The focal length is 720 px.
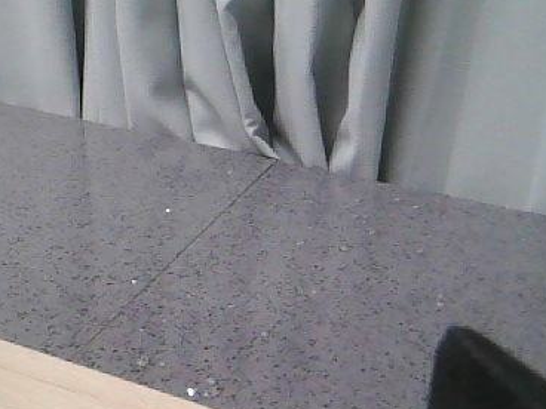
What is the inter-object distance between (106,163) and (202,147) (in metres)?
0.091

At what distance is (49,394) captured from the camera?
30.7 cm

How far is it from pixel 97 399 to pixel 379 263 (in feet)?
0.738

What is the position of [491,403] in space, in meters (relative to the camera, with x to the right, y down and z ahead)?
(0.028, 0.026, 0.097)

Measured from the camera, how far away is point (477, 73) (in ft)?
1.874

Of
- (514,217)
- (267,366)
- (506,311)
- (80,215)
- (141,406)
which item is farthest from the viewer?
(514,217)

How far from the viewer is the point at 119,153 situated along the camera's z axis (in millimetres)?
608

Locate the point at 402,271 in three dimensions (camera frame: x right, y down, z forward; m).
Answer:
(0.081, 0.042, 0.468)

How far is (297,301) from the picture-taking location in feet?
1.393

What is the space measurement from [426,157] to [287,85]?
0.130 metres

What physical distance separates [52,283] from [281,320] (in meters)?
0.135

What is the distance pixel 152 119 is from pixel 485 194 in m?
0.290

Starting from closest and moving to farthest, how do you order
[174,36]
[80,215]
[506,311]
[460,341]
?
[460,341] < [506,311] < [80,215] < [174,36]

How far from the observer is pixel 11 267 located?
0.429 m

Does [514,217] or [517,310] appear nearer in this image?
[517,310]

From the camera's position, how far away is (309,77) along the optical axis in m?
0.567

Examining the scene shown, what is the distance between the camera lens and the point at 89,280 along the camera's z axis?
42.3 cm

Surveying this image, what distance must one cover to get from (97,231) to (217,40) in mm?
197

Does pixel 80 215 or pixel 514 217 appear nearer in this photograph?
pixel 80 215

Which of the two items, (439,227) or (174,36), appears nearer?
(439,227)

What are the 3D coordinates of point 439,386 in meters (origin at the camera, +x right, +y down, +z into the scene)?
(0.025, 0.028, 0.114)

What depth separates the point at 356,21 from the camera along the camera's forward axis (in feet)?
1.910

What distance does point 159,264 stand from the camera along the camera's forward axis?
448mm
